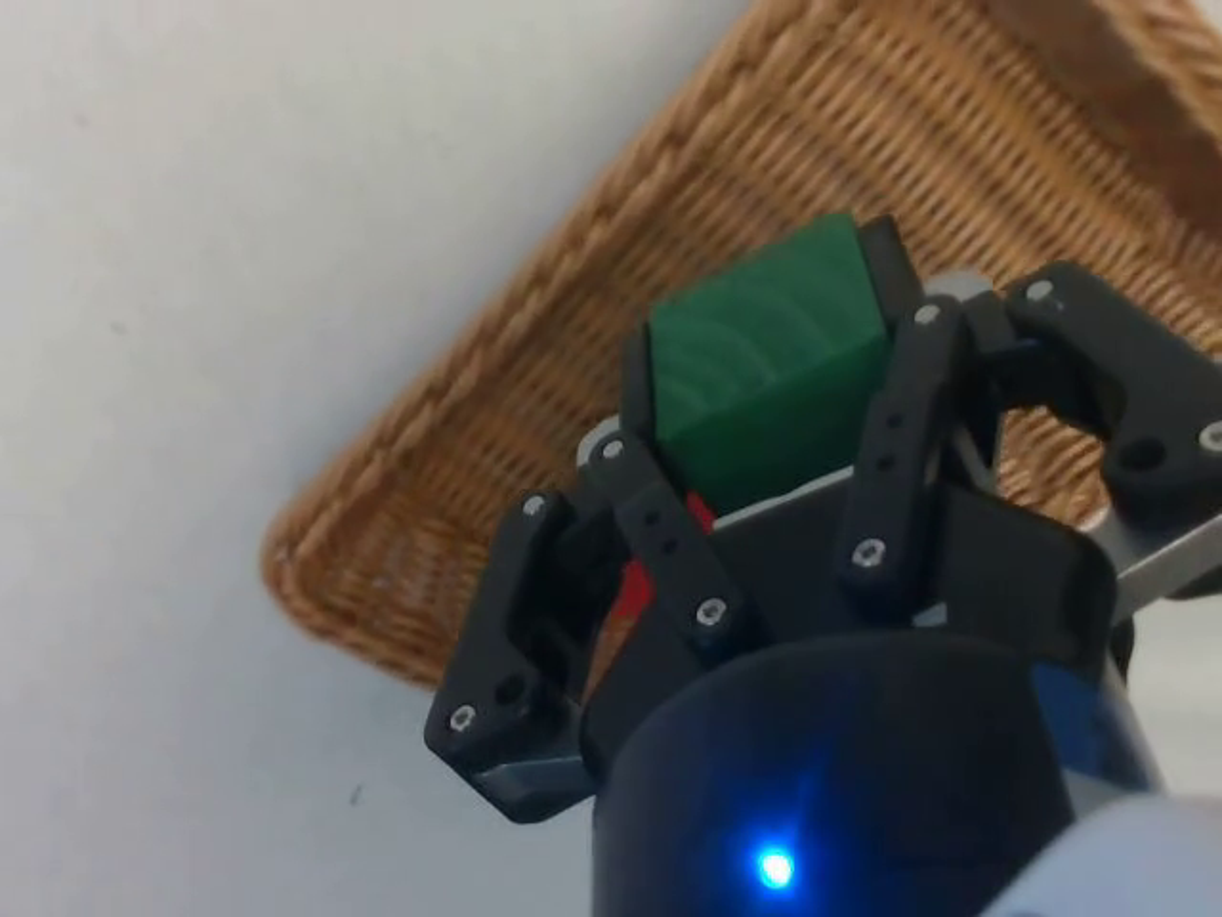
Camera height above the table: 0.339 m
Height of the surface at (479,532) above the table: 0.016 m
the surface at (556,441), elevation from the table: 0.015 m
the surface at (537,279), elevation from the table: 0.064 m
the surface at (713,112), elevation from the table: 0.064 m
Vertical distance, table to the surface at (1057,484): 0.034 m
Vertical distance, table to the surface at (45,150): 0.000 m
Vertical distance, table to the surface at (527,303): 0.064 m
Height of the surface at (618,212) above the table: 0.065 m
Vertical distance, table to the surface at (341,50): 0.000 m
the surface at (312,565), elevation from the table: 0.061 m
